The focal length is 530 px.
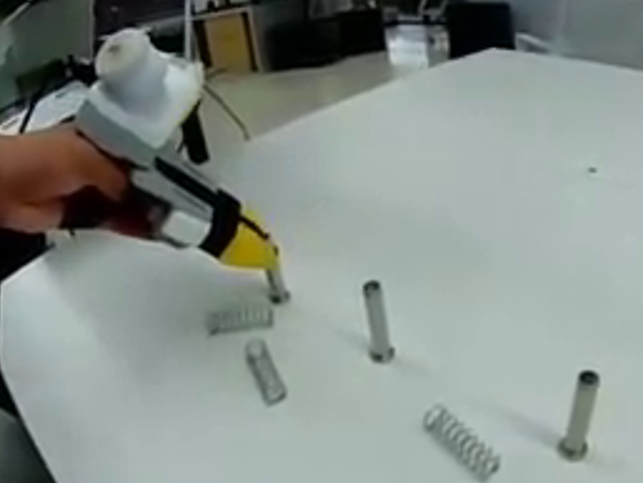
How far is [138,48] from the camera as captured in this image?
29.3 cm

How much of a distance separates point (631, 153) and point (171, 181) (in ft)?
1.754

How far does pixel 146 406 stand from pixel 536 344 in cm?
27.6

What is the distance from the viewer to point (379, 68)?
4.633 metres

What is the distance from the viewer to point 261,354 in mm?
366

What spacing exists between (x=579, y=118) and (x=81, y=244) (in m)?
0.705

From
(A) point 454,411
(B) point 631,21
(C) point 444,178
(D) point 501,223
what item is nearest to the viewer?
(A) point 454,411

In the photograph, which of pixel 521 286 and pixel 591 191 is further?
pixel 591 191

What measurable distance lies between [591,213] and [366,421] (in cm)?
31.6

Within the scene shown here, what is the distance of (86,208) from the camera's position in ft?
1.126

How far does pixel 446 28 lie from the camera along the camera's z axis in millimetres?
4659

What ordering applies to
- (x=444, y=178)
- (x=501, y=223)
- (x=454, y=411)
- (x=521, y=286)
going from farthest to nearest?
(x=444, y=178), (x=501, y=223), (x=521, y=286), (x=454, y=411)

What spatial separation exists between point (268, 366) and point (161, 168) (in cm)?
16.3

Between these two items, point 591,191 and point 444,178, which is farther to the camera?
point 444,178

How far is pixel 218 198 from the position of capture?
0.387 m

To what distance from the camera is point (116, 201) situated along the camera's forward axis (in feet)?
1.125

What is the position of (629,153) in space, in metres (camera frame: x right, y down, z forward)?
(0.377, -0.122, 0.578)

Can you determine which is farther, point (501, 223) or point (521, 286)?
point (501, 223)

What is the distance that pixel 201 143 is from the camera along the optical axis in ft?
2.951

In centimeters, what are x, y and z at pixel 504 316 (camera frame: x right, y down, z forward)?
(13.1, 5.3, 36.2)

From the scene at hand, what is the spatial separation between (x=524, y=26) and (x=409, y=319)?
4.661 meters

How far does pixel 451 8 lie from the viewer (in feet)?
14.917

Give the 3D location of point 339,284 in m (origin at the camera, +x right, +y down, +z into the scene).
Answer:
(0.014, 0.035, 0.434)
